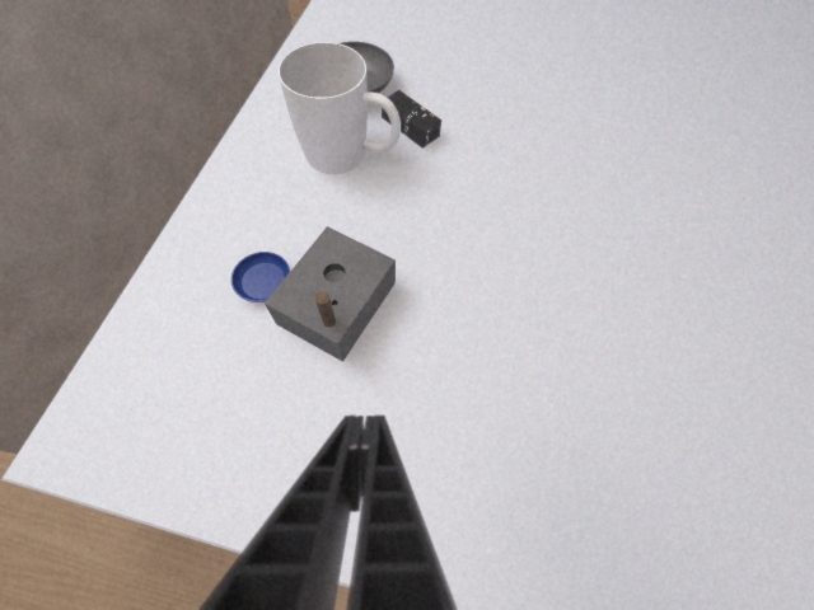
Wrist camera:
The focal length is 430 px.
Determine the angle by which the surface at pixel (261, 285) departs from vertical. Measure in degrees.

approx. 90 degrees

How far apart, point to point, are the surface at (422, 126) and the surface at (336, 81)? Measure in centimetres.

approx. 10.2 cm

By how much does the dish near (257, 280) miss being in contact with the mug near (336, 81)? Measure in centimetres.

approx. 11.7 cm

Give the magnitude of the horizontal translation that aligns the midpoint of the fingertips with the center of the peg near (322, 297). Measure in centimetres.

approx. 13.4 cm

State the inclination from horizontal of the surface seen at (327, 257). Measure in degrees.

approx. 1 degree

